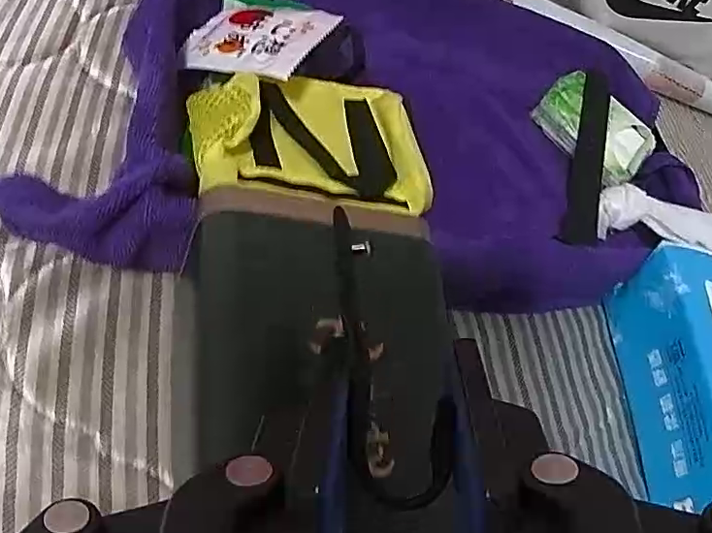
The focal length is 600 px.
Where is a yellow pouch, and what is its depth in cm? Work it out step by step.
Location: (322, 138)
Edges: (189, 127), (420, 152)
Apparent size = sqrt((420 - 189)**2 + (152 - 127)**2) = 232 px
True size ~ 9.9 cm
Distance = focal length * true size / apparent size = 600 * 9.9 / 232 = 25.6 cm
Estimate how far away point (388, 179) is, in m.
0.26
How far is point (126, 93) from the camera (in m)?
0.25
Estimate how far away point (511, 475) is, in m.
0.08
